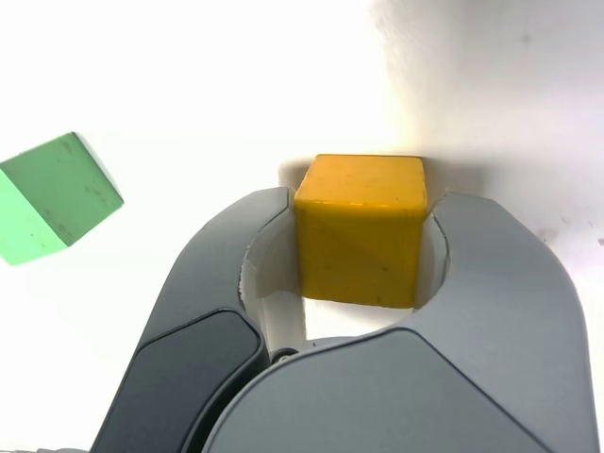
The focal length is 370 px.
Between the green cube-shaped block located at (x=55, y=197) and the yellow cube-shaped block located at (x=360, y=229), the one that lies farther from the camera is the green cube-shaped block.
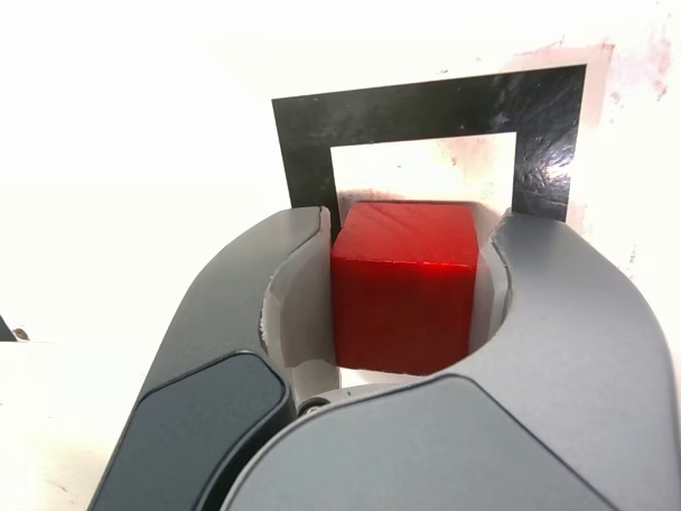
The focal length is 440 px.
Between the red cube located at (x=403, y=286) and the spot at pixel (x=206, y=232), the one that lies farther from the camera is the spot at pixel (x=206, y=232).
